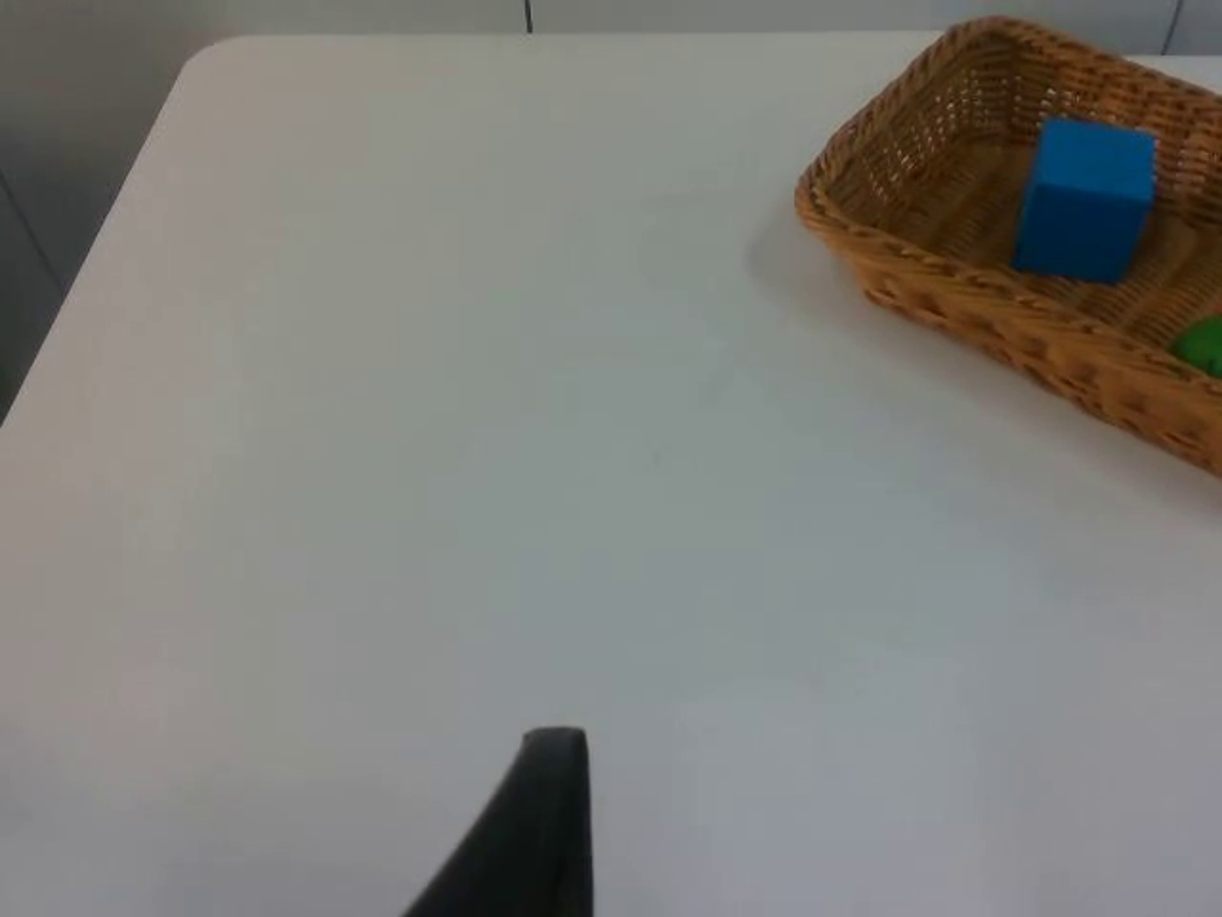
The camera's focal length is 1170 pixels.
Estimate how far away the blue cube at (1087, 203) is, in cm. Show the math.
True span ≈ 6.9 cm
Edges: (1075, 276), (1101, 125)
Span in pixels = √((1101 - 1075)² + (276 - 125)²) = 153 px
Distance = focal length · true span / span in pixels = 1170 · 6.9 / 153 = 52.8 cm
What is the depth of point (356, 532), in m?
0.50
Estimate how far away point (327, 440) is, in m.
0.53
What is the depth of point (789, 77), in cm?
70.9
